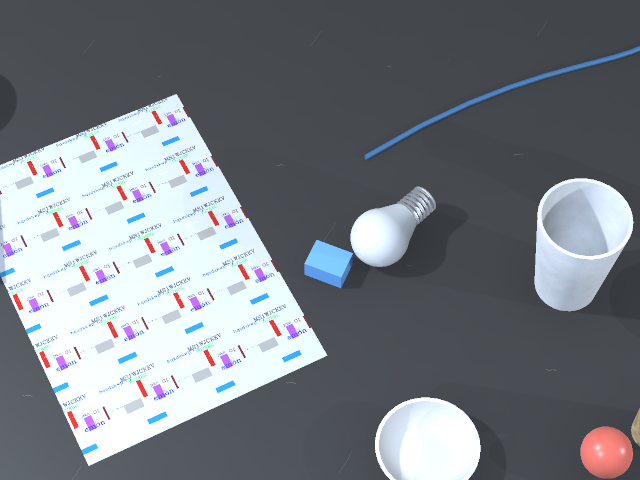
> Give me the depth of the bulb near (390, 228).
[a] 1.20 m
[b] 0.32 m
[c] 2.31 m
[d] 0.62 m
[a]
> How far does the surface at (176, 247) lie from the point of view of this shot?
[a] 1.25 m
[b] 2.12 m
[c] 0.73 m
[a]
> Find the real distance, not the image one, between the ball near (606, 452) and the bulb near (390, 228).
[a] 0.47 m
[b] 0.13 m
[c] 0.25 m
[c]
> Out of the ball near (606, 452) and the surface at (277, 169), which one is the farther away?
[a] the ball near (606, 452)
[b] the surface at (277, 169)
[b]
> Judge whether the block near (328, 263) lies more than 2 m away from the camera.
[a] Yes
[b] No
[b]
> How distant is the surface at (170, 284) from the block near (328, 263)?
[a] 1.09 m
[b] 0.13 m
[c] 0.27 m
[d] 0.54 m
[b]
